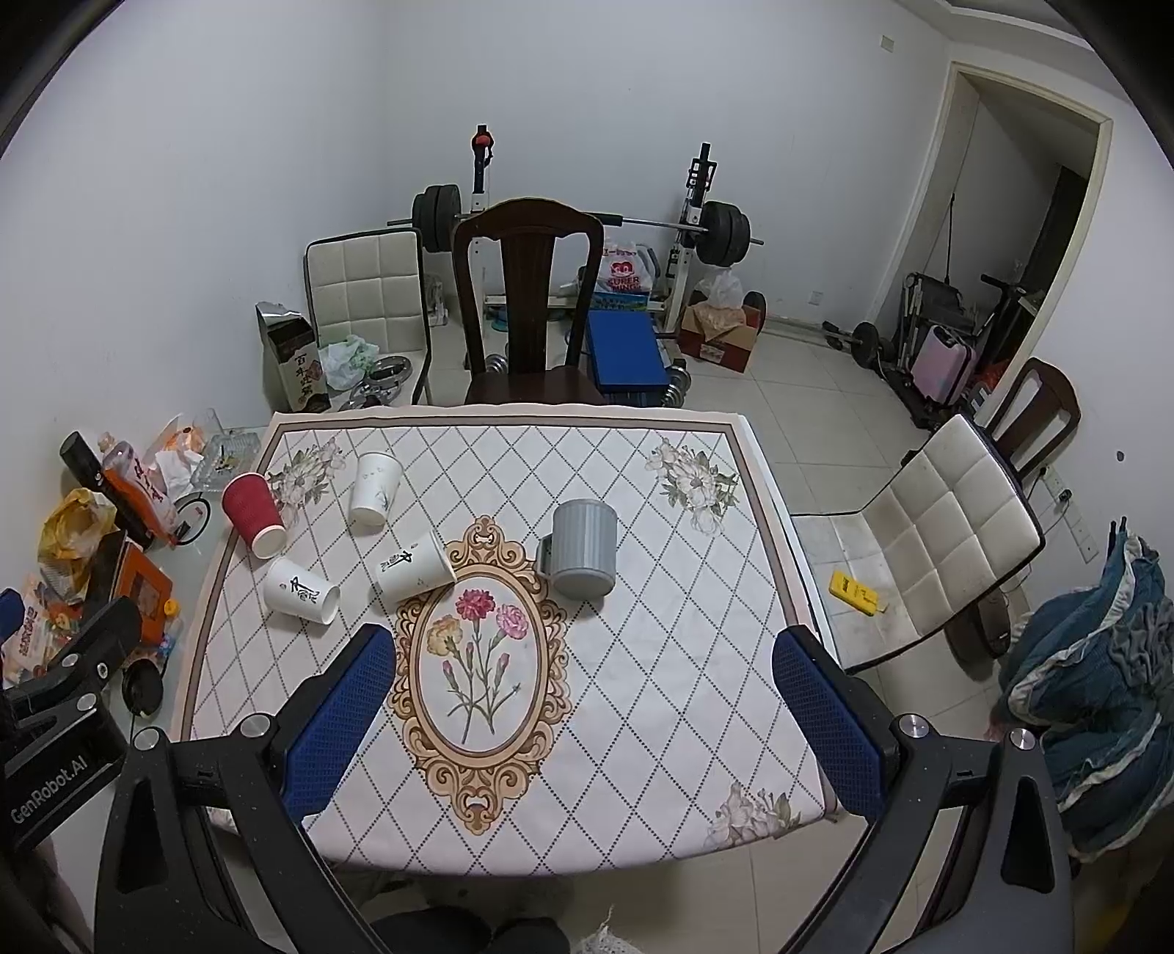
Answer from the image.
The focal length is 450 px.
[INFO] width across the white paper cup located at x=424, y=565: 2.1 in
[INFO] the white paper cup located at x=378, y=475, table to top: 2.5 in
